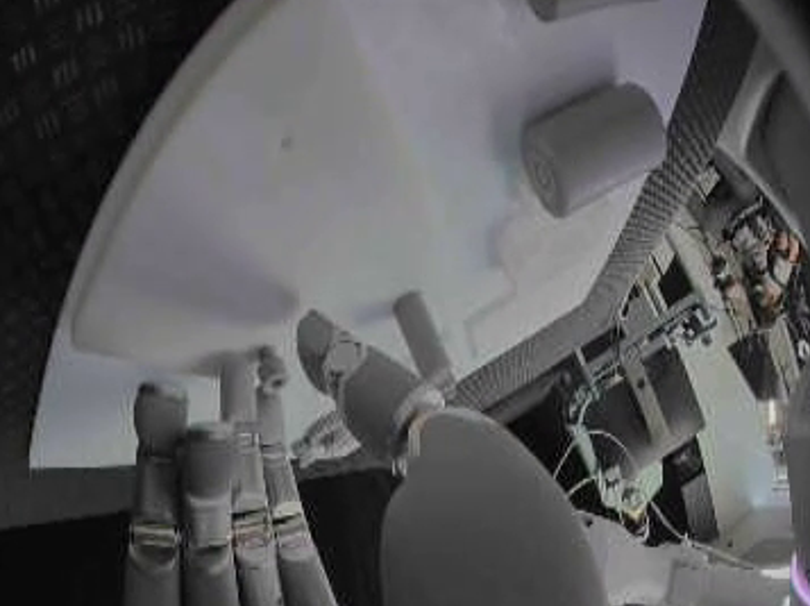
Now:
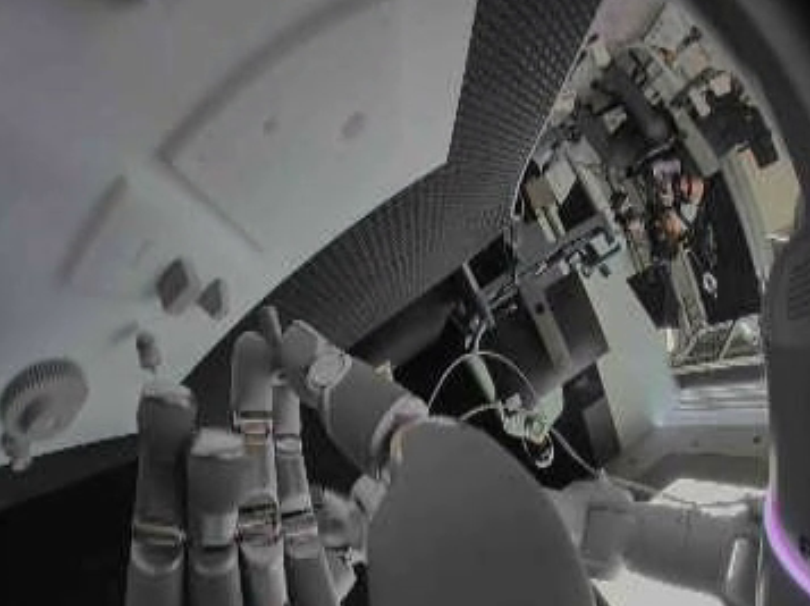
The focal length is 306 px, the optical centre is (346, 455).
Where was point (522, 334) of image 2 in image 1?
[625, 409]
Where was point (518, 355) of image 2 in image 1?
[620, 429]
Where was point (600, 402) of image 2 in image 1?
[699, 479]
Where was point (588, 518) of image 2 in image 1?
[673, 575]
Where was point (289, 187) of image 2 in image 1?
[503, 330]
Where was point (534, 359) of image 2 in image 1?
[633, 432]
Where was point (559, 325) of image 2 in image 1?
[658, 399]
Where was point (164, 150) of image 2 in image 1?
[469, 318]
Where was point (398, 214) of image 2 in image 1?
[545, 330]
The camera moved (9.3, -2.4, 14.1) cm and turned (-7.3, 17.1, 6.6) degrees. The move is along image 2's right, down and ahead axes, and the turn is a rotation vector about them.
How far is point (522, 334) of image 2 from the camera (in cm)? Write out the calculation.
Same point in image 1: (625, 409)
Lens distortion: too large to triangulate
Depth ≈ 106.4 cm
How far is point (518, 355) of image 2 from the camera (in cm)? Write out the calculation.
Same point in image 1: (620, 429)
Lens distortion: too large to triangulate
Depth ≈ 108.1 cm
